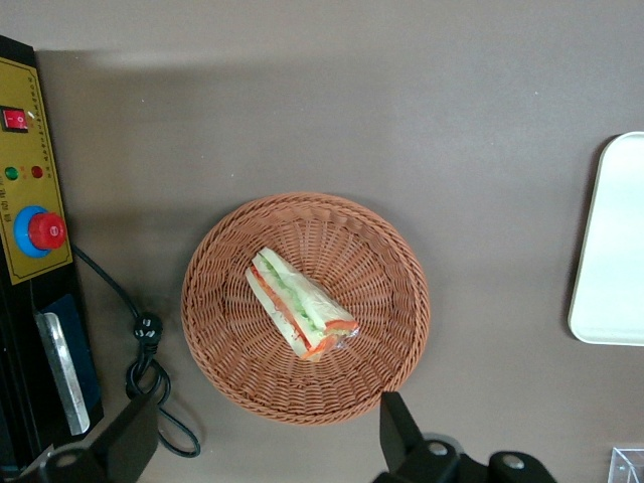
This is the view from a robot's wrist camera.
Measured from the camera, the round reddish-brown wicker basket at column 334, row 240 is 48 cm away.
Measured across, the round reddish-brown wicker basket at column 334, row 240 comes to 29 cm.
